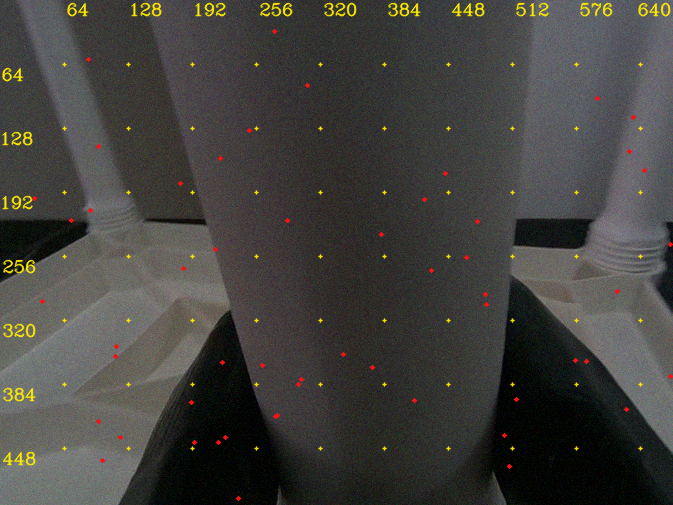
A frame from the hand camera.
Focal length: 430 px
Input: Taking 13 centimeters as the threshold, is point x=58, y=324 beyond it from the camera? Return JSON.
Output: {"estimate": true}
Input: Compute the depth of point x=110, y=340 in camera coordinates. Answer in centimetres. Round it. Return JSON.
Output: {"estimate_cm": 30}
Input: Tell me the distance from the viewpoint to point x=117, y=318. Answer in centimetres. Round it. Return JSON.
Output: {"estimate_cm": 32}
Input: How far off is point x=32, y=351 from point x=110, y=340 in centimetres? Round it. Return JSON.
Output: {"estimate_cm": 4}
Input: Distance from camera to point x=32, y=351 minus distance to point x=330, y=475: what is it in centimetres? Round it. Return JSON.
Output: {"estimate_cm": 21}
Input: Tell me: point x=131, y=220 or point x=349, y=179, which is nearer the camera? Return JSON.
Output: {"estimate": "point x=349, y=179"}
